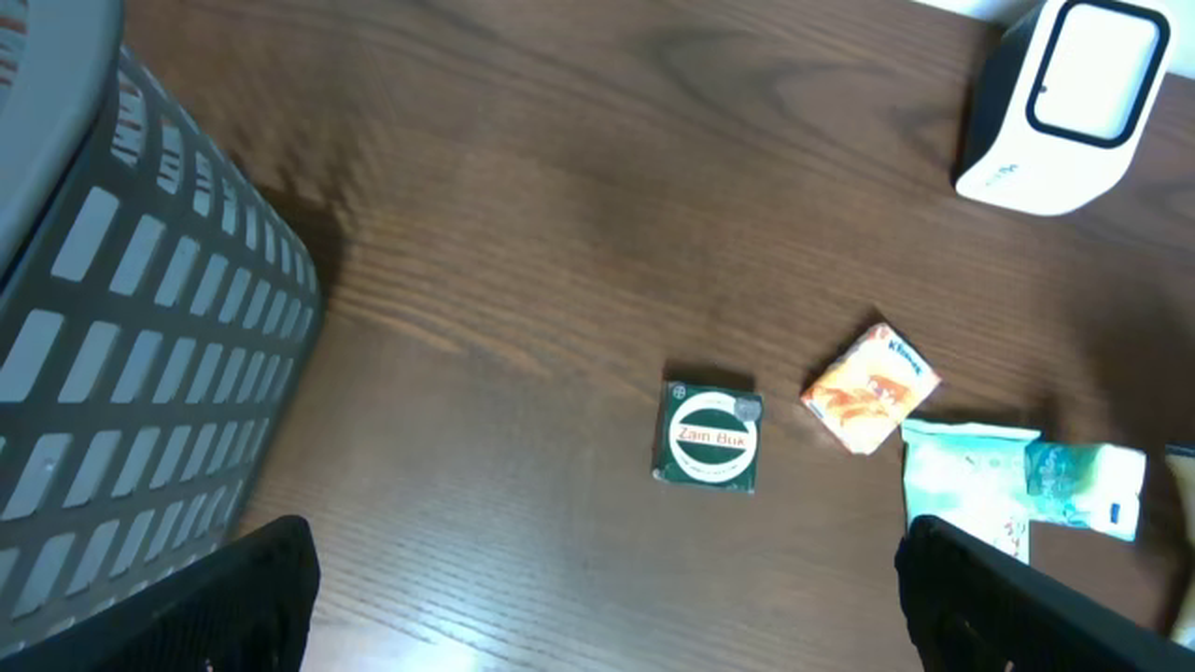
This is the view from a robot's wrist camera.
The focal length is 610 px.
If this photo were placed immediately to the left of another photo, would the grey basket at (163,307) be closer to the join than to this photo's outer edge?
no
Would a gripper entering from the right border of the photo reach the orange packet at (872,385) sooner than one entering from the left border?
yes
